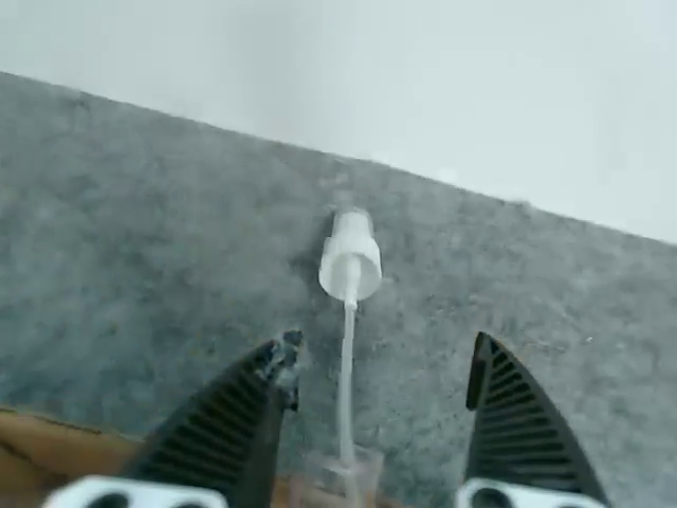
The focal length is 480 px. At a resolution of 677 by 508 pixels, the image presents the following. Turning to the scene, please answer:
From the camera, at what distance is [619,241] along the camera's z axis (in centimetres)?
22.4

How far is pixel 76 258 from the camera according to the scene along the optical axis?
19.6cm

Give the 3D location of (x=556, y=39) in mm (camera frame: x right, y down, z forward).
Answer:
(76, -79, 177)

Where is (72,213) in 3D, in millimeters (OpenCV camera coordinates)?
(-122, -18, 209)

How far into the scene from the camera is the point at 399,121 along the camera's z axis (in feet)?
0.722

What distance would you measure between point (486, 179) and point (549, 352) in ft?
0.287

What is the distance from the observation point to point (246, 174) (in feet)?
0.758

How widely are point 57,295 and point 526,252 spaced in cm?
19.6

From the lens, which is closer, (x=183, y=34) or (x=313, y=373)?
(x=313, y=373)

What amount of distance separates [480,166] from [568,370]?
9.9cm

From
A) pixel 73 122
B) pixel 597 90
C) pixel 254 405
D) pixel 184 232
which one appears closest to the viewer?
pixel 254 405

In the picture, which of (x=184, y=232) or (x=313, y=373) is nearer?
(x=313, y=373)

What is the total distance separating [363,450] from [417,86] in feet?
0.482

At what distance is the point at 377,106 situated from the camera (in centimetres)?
21.7

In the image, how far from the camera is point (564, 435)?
0.287ft

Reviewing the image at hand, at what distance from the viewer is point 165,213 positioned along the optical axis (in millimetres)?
213

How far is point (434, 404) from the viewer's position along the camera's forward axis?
0.172 metres

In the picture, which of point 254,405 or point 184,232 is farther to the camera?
point 184,232

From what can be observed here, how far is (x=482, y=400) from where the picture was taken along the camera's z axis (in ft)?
0.327

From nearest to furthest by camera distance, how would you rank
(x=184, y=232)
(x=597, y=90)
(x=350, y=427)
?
(x=350, y=427)
(x=597, y=90)
(x=184, y=232)

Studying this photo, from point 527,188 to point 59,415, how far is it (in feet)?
0.696

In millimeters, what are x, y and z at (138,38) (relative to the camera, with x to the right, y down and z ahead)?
(-100, -101, 224)

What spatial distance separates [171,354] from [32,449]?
0.055 metres
